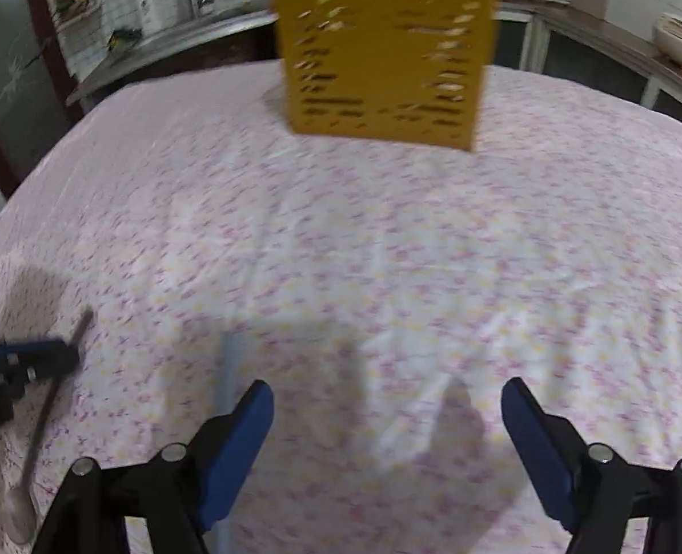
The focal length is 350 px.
- Calculate the distance from the point at (408, 47) to the point at (370, 100). Report lengths in cm.
- Approx. 5.2 centimeters.
- Depth of the point at (309, 84) from the viewer, in cm?
- Approx. 24.3 centimeters.
- So how far away from us is the point at (127, 453) in this picture, in cm?
- Approx. 13.6 centimeters.
- Compute the norm of the vector from the point at (309, 84) to the point at (225, 164). Report lengths in cm.
- Approx. 9.1 centimeters.
- Q: distance between the point at (152, 300) and the point at (420, 281), in cm?
- Approx. 15.6 centimeters.
- How far into the scene is the point at (152, 300), counting from the camera, in cm?
- Approx. 19.0 centimeters.
- Which is nearer to the camera, would you say: the point at (370, 100) or the point at (420, 281)?
- The point at (420, 281).
- Which of the point at (225, 164) or the point at (408, 47) is the shorter distance from the camera?
- The point at (408, 47).
